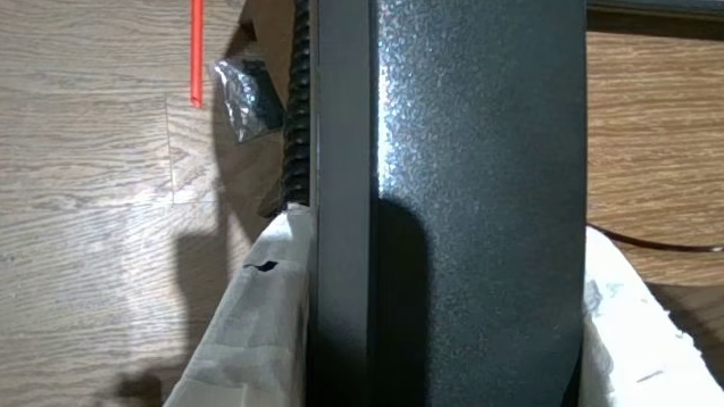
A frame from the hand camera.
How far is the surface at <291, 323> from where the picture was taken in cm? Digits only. 10.7
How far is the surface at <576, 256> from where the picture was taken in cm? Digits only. 10.5
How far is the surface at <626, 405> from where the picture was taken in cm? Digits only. 9.0
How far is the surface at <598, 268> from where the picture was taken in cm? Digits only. 11.8
